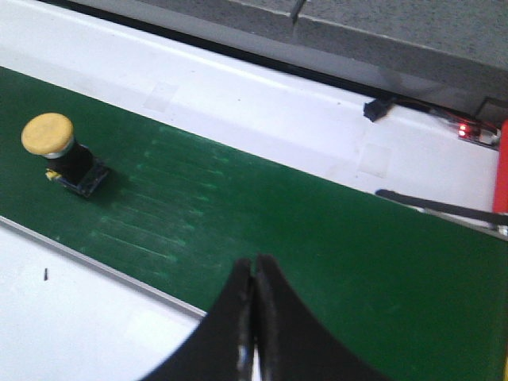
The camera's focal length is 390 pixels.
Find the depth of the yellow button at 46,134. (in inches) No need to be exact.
About 12 inches from the camera.
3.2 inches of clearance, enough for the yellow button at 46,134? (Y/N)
Y.
